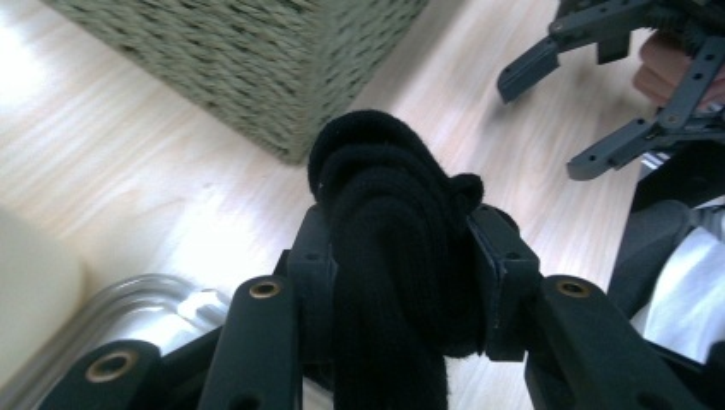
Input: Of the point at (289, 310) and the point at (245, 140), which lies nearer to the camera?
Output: The point at (289, 310).
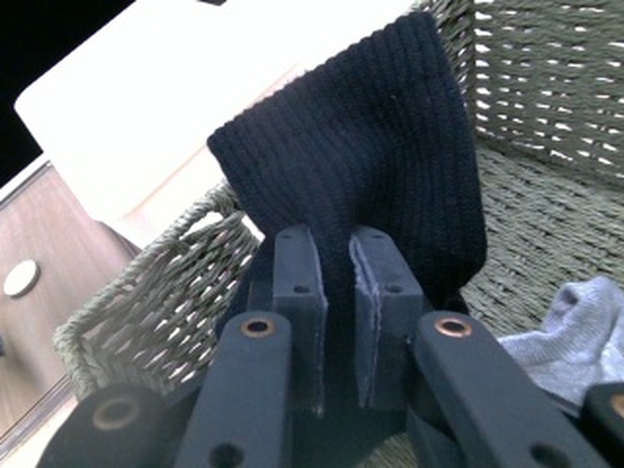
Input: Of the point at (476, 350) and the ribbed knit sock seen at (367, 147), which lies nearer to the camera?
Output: The point at (476, 350).
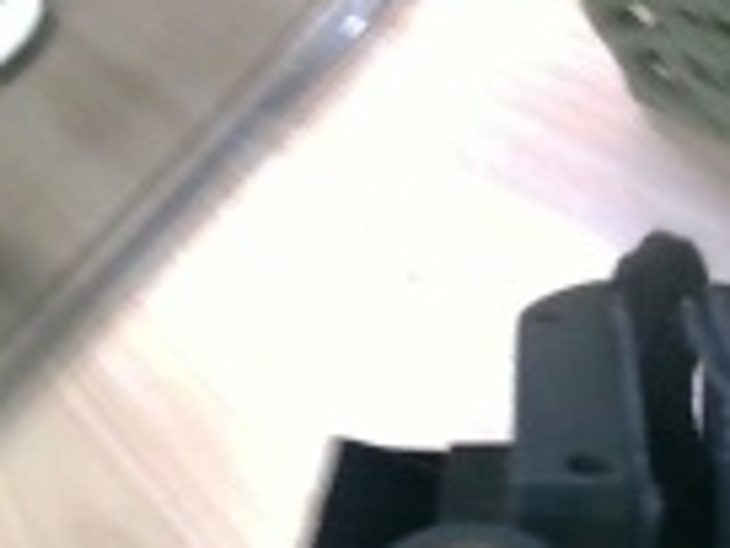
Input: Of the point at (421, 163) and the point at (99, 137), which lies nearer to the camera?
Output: The point at (421, 163).
